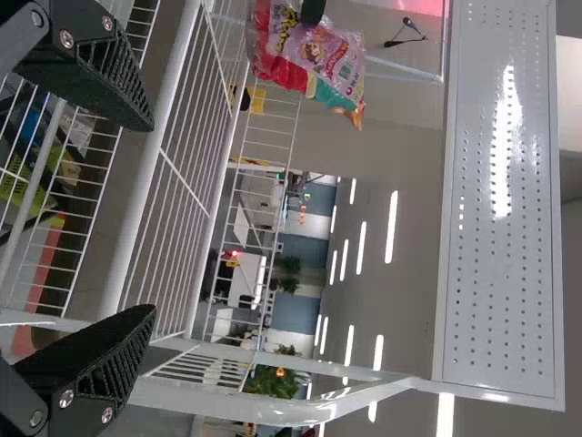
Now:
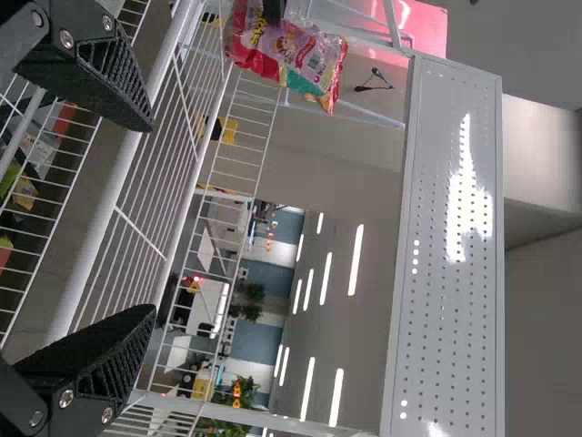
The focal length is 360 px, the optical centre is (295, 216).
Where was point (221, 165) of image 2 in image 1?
[252, 136]
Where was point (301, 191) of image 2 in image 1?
[333, 157]
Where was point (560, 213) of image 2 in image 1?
out of view
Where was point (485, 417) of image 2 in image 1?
[542, 361]
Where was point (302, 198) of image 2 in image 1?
[335, 165]
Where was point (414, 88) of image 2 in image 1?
[454, 24]
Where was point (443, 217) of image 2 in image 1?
[491, 159]
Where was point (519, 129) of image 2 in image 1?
[570, 72]
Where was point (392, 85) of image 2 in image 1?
[425, 35]
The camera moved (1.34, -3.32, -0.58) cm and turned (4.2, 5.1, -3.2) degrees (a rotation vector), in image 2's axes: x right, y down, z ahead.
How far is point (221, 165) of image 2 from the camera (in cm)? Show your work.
Match in image 1: (252, 136)
Lens distortion: small
With the camera's turn undone = (252, 136) rotated by (-4.2, -5.1, 3.2) degrees = (224, 159)
Disparity in y = 159 - 165 = -6 px, too small to triangulate
Estimated depth ≈ 206.5 cm
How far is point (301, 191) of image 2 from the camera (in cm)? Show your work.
Match in image 1: (333, 157)
Lens distortion: small
With the camera's turn undone = (333, 157) rotated by (-4.2, -5.1, 3.2) degrees = (303, 185)
Disparity in y = 185 - 191 = -6 px, too small to triangulate
Estimated depth ≈ 220.6 cm
